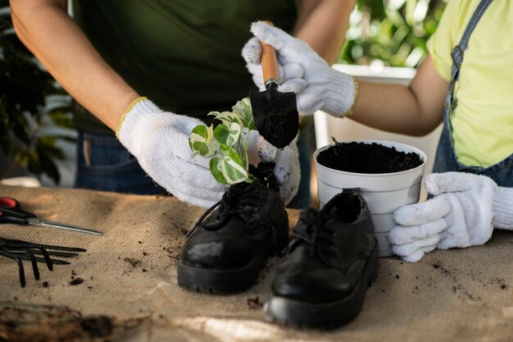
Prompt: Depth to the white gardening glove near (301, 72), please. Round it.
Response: 1.4 m

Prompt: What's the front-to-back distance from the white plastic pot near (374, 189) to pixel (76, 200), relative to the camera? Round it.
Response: 0.2 m

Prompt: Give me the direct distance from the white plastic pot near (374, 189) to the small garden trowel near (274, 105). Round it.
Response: 0.2 m

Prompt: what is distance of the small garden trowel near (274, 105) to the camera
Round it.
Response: 1.2 m

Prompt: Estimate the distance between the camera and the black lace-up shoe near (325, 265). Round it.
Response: 1.1 m

